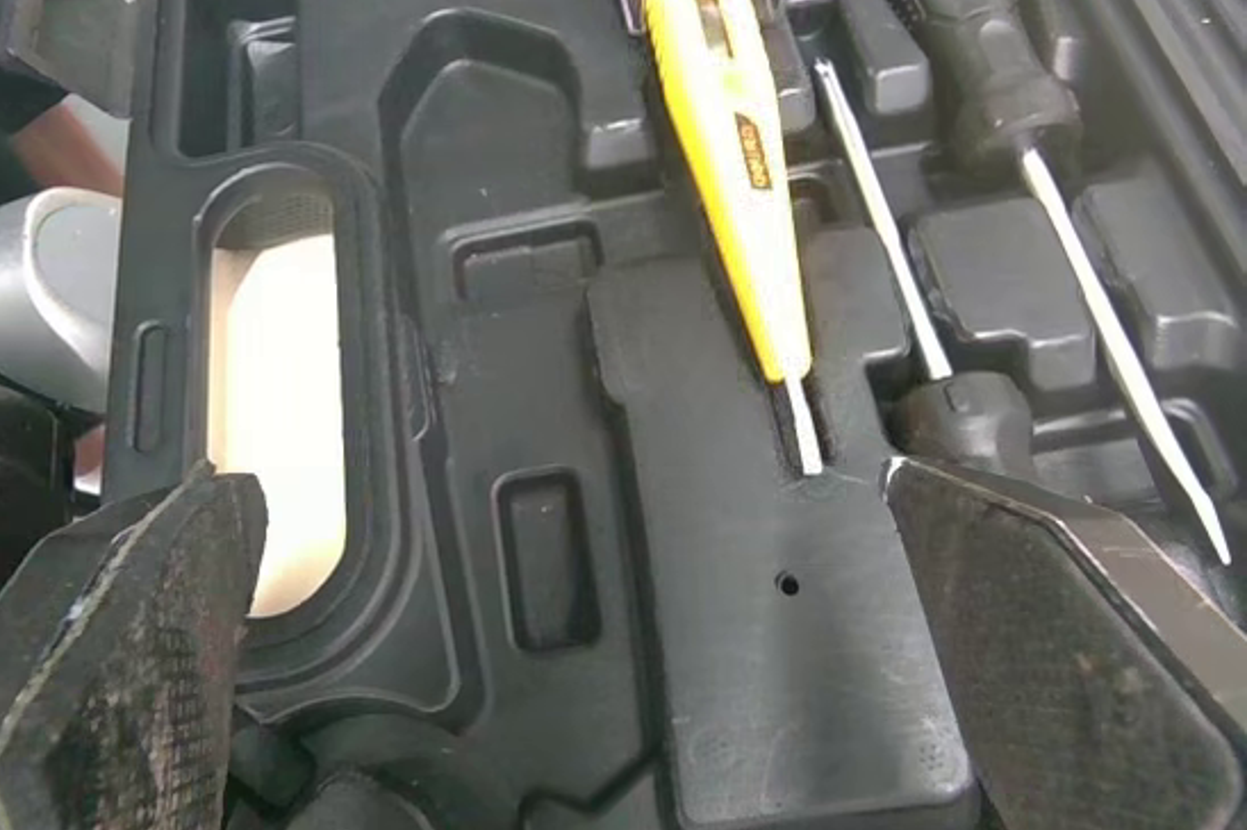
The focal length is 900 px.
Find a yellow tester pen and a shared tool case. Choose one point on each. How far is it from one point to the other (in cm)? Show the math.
Yellow tester pen: pixel (717, 87), depth ~ 15.0 cm
Shared tool case: pixel (606, 687), depth ~ 13.5 cm
Offset across the image ~ 9.8 cm
Depth offset = 15.0 - 13.5 = 1.5 cm
Total distance = sqrt(offset across the image**2 + depth offset**2) = sqrt(9.8**2 + 1.5**2) = 9.9 cm
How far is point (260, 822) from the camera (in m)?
0.131
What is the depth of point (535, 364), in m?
0.160
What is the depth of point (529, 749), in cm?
13.3
